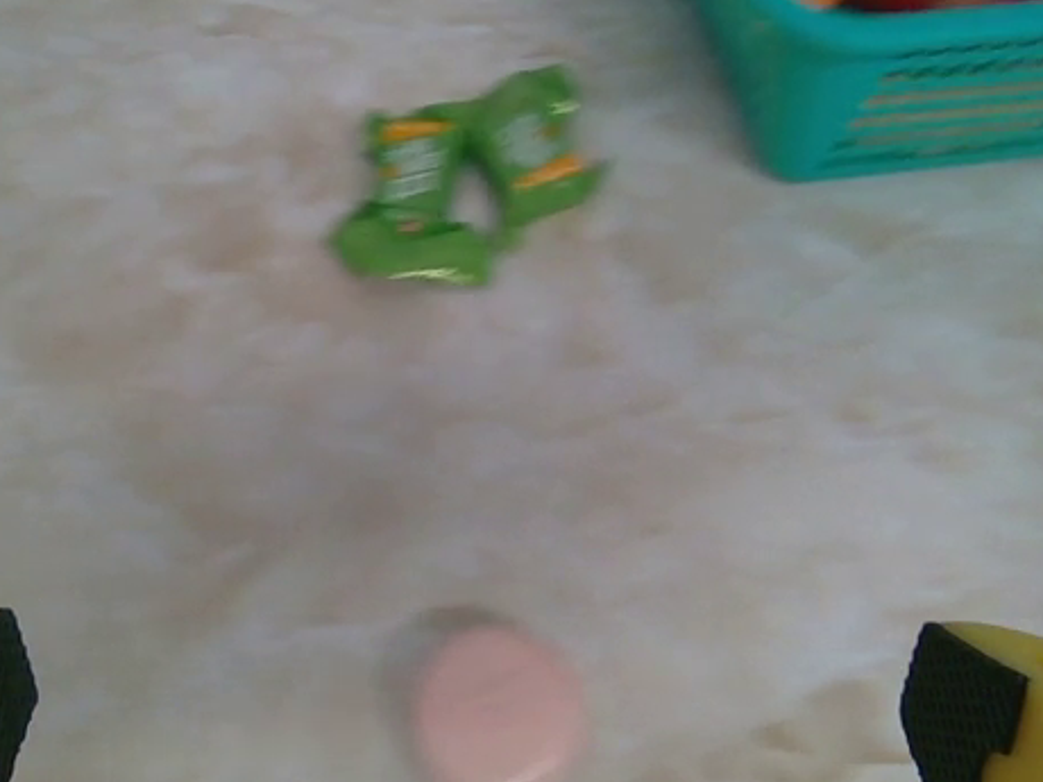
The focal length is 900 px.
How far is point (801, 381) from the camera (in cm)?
32.4
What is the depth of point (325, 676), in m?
0.271
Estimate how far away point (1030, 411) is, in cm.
31.5
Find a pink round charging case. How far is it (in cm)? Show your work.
Position in the image: (497, 710)
Edges: (436, 780), (556, 647)
Span in pixels = sqrt((556 - 436)^2 + (780 - 647)^2) = 179 px
Physical span: about 4.9 cm
Distance from the camera = focal length * physical span / span in pixels = 900 * 4.9 / 179 = 24.6 cm
